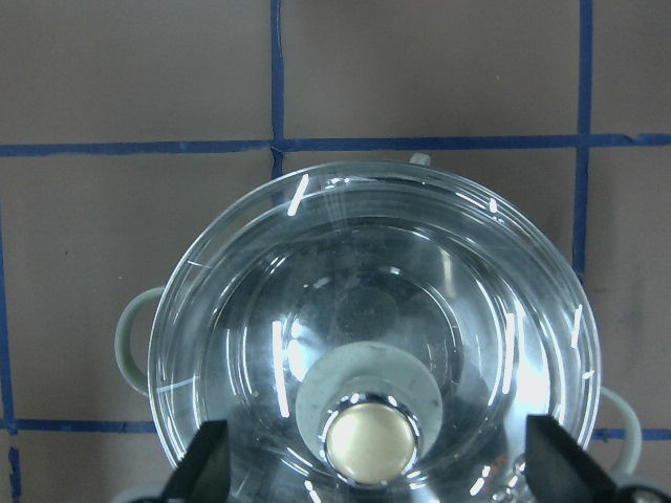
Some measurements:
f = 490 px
- Fingertips to the lid at (343, 381), what's the distance?
- roughly 0.057 meters
